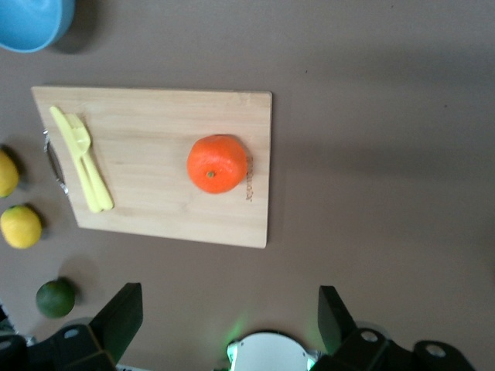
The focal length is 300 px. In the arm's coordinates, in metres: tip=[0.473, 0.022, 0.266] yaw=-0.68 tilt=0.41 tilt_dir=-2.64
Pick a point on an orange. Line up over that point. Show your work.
Orange: at (217, 160)
Going straight down, the gripper lands at: (275, 143)
Offset right in the image: about -0.062 m
Offset up in the image: about 0.000 m
Image right, in the arm's axes = (cos(yaw), sin(yaw)) = (cos(-0.68), sin(-0.68)) = (0.778, -0.629)
Image up, in the arm's axes = (-sin(yaw), cos(yaw)) = (0.629, 0.778)
Move = offset right * image right + offset up * image up = -0.062 * (0.778, -0.629) + 0.000 * (0.629, 0.778) = (-0.048, 0.039) m
Target = tip + move = (0.473, 0.022) + (-0.048, 0.039) = (0.425, 0.061) m
Length of the move = sqrt((-0.048)^2 + 0.039^2) = 0.062 m
Already lined up (within 0.02 m)? 0.062 >= 0.02, so no
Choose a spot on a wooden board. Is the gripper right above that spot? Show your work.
Wooden board: at (145, 131)
Going straight down, the gripper lands at: (275, 143)
Offset right in the image: about -0.178 m
Offset up in the image: about 0.017 m
Image right, in the arm's axes = (cos(yaw), sin(yaw)) = (cos(-0.68), sin(-0.68)) = (0.778, -0.629)
Image up, in the arm's axes = (-sin(yaw), cos(yaw)) = (0.629, 0.778)
Move = offset right * image right + offset up * image up = -0.178 * (0.778, -0.629) + 0.017 * (0.629, 0.778) = (-0.128, 0.125) m
Target = tip + move = (0.473, 0.022) + (-0.128, 0.125) = (0.345, 0.147) m
Length of the move = sqrt((-0.128)^2 + 0.125^2) = 0.179 m
Lined up (within 0.02 m)? 0.179 >= 0.02, so no
